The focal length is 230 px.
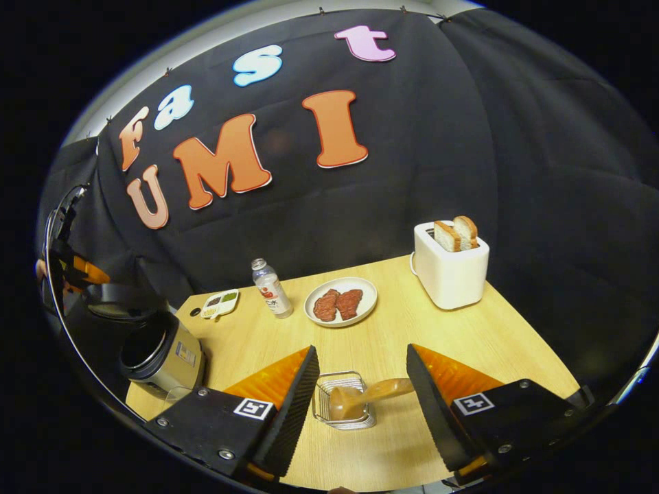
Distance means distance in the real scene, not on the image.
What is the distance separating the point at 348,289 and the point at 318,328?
157 mm

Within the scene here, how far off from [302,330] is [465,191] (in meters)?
0.716

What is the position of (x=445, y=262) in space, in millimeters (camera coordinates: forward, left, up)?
(373, -217, -32)

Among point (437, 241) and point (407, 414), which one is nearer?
point (407, 414)

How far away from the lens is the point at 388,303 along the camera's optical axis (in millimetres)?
511

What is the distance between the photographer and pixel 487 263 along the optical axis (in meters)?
0.364

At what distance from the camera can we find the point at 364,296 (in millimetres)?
558

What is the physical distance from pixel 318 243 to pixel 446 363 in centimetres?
67.2

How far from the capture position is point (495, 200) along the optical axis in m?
0.641

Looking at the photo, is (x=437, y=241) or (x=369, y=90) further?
(x=369, y=90)

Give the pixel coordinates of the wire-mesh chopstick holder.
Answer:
(342, 410)

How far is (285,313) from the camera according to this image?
0.568 metres

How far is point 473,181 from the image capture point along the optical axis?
0.621 metres

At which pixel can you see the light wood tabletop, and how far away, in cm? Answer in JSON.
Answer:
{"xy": [465, 343], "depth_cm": 32.2}

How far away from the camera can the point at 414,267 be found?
24.72 inches

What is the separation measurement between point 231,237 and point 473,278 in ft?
2.517

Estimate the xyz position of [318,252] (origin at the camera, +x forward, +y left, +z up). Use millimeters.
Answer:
(771, 40, -23)

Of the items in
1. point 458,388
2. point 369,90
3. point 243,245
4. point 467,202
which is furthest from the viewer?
point 243,245

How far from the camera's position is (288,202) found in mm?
695
